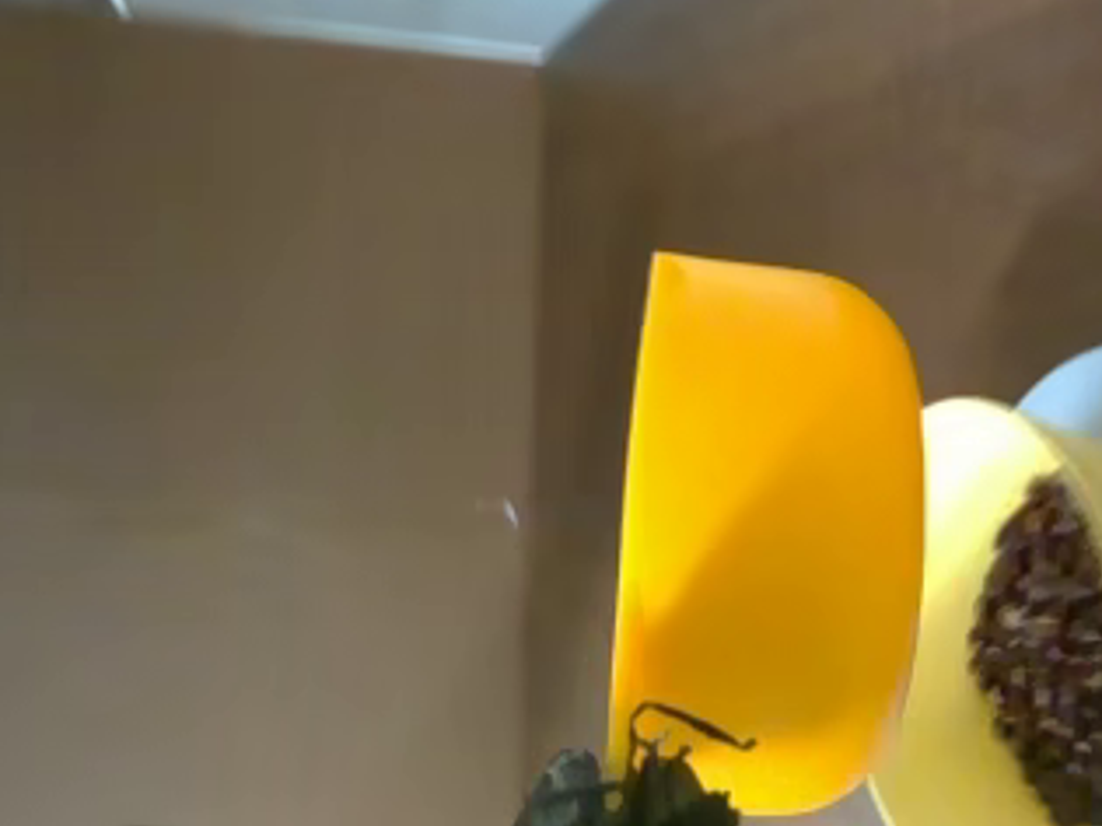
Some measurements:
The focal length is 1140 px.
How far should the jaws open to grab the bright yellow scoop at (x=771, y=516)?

0.033 meters

